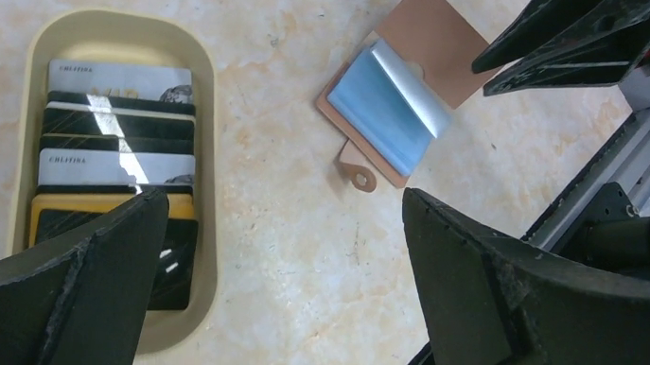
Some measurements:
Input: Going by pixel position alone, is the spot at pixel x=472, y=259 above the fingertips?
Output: No.
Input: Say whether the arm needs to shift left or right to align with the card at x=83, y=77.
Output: Left.
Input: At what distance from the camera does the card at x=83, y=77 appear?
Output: 25 centimetres.
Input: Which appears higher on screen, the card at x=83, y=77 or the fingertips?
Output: The card at x=83, y=77.
